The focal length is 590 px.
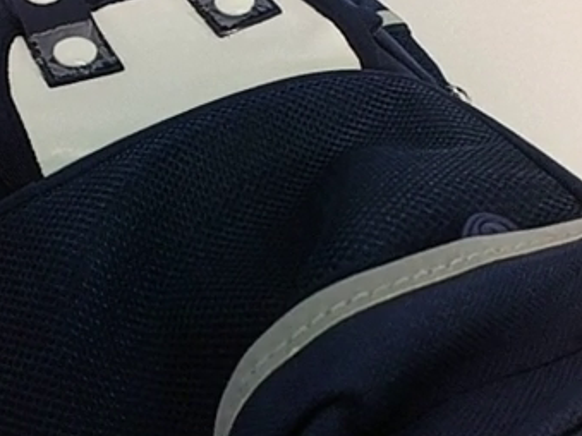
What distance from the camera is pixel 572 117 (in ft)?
1.247

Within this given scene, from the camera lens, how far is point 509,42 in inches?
15.89

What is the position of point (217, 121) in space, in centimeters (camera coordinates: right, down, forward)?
(-1.8, -2.5, 14.6)

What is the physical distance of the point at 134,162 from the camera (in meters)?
0.140

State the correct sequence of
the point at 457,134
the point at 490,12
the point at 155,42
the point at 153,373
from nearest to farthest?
the point at 153,373 → the point at 457,134 → the point at 155,42 → the point at 490,12

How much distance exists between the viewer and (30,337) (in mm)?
122

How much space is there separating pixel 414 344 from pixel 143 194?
7.4cm

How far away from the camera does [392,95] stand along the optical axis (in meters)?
0.158

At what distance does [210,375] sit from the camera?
12.4 cm

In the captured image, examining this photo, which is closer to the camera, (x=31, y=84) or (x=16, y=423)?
(x=16, y=423)

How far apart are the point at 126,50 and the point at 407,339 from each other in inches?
4.86

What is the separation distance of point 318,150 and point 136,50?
69mm

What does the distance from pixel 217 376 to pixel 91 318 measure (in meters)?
0.032

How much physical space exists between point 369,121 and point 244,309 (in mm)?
60

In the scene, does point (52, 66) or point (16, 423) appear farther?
point (52, 66)

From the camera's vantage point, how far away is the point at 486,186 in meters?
0.134

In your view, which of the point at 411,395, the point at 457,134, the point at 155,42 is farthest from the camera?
the point at 155,42

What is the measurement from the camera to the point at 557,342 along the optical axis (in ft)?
0.324

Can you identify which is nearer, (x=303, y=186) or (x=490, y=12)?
(x=303, y=186)

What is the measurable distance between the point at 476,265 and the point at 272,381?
0.147ft

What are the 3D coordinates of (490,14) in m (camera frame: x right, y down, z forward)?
(0.153, -0.156, 0.413)

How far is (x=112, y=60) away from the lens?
0.167m

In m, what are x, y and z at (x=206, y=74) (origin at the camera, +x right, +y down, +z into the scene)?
(-0.025, -0.043, 0.169)
